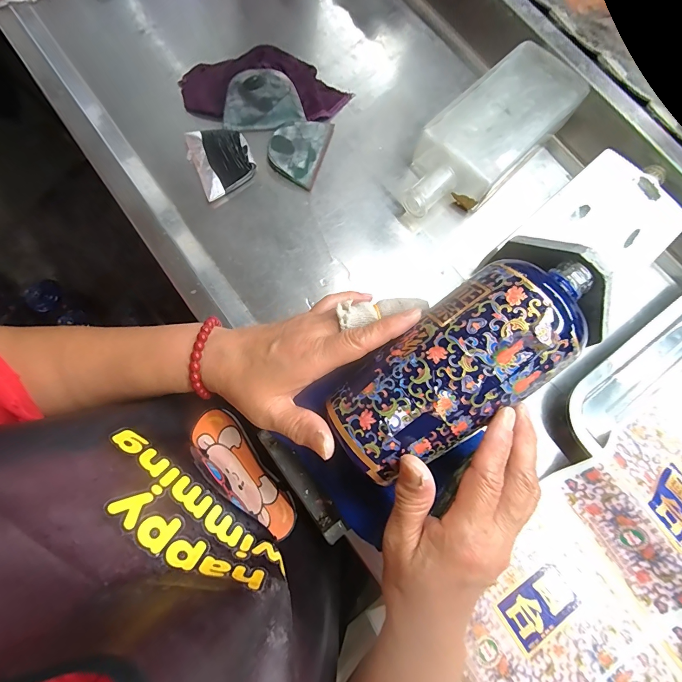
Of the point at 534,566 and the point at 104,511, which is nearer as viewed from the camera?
the point at 104,511

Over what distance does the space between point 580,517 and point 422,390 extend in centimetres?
22.5

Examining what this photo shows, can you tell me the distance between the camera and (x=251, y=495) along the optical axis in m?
0.299

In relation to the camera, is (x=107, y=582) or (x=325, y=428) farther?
(x=325, y=428)

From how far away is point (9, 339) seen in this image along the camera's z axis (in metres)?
0.274

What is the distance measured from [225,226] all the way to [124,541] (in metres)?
0.290

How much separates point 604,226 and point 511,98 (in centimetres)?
15.7

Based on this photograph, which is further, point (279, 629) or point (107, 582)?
point (279, 629)

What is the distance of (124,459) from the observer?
0.208 meters

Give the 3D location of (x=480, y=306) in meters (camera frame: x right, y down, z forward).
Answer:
(0.084, -0.021, 0.214)

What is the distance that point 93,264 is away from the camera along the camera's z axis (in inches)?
40.08

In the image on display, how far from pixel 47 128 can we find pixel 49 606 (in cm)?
153.5

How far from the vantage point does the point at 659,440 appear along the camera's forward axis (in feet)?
1.070

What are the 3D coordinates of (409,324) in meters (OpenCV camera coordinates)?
(0.045, -0.011, 0.234)

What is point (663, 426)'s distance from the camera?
1.078 feet

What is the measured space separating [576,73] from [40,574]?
22.66 inches

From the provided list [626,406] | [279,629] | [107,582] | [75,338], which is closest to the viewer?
[107,582]

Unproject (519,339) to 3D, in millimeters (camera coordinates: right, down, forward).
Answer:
(101, -1, 201)

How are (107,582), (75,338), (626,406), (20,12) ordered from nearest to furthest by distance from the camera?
1. (107,582)
2. (75,338)
3. (626,406)
4. (20,12)

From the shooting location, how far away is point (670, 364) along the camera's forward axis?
34.3 centimetres

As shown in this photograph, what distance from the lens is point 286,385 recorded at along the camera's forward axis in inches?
9.49

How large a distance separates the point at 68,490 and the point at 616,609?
15.94 inches

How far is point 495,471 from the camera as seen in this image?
20.2cm
